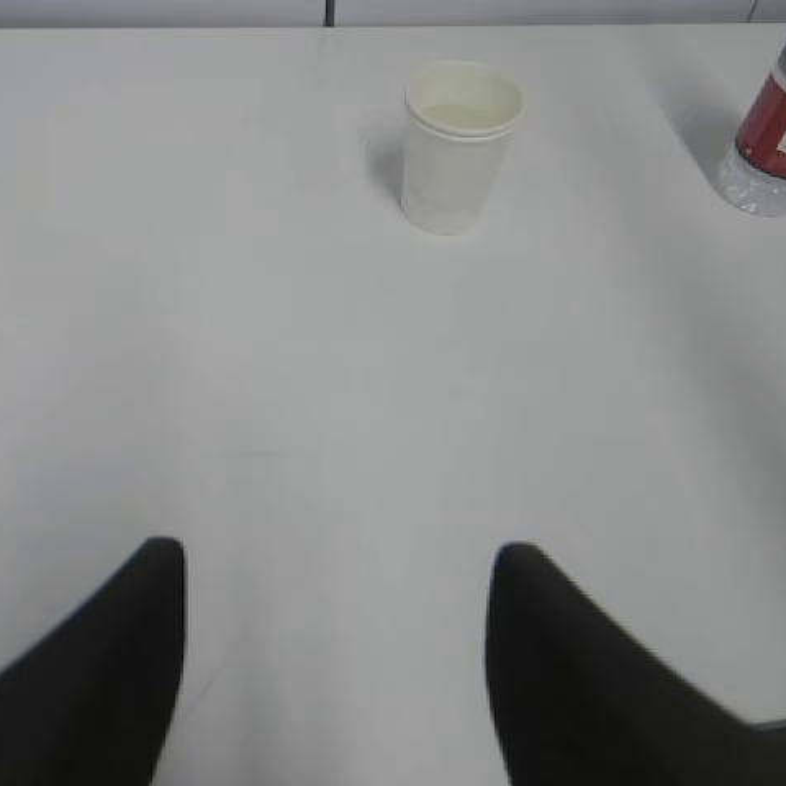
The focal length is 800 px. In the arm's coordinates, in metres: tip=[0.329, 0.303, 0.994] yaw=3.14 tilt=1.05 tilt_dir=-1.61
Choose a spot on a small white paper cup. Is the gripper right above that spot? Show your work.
Small white paper cup: at (459, 146)
Spot straight below the gripper: below the picture
Gap right in the picture ≈ 0.079 m
Gap up in the picture ≈ 0.333 m
Picture right, in the arm's axes = (cos(yaw), sin(yaw)) = (cos(3.14), sin(3.14)) = (-1.000, 0.002)
Picture up, in the arm's axes = (-sin(yaw), cos(yaw)) = (-0.002, -1.000)
Move = gap right · picture right + gap up · picture up = 0.079 · (-1.000, 0.002) + 0.333 · (-0.002, -1.000) = (-0.080, -0.333) m
Target = tip + move = (0.329, 0.303) + (-0.080, -0.333) = (0.249, -0.030) m
Length of the move = √((-0.080)² + (-0.333)²) = 0.342 m
Lined up (within 0.02 m)? 0.342 ≥ 0.02, so no
